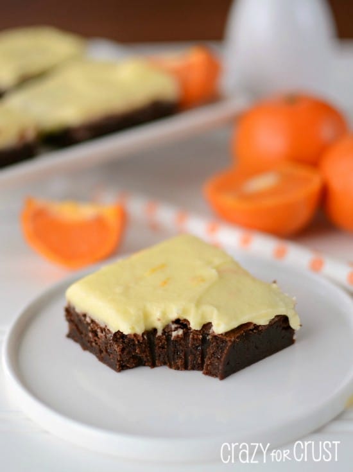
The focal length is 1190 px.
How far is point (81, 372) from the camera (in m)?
0.429
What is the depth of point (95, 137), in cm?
59.5
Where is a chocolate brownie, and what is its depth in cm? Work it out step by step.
Location: (179, 311)
Edge pixels: (67, 305), (298, 317)
Apparent size = sqrt((298 - 67)^2 + (317 - 305)^2) = 231 px
Real size: about 8.3 cm
Distance = focal length * real size / apparent size = 1190 * 8.3 / 231 = 42.8 cm
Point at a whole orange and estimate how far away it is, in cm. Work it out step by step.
Location: (285, 132)
Edge pixels: (232, 146), (342, 115)
Apparent size = sqrt((342 - 232)^2 + (146 - 115)^2) = 114 px
Real size: about 5.5 cm
Distance = focal length * real size / apparent size = 1190 * 5.5 / 114 = 57.4 cm
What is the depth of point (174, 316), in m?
0.425
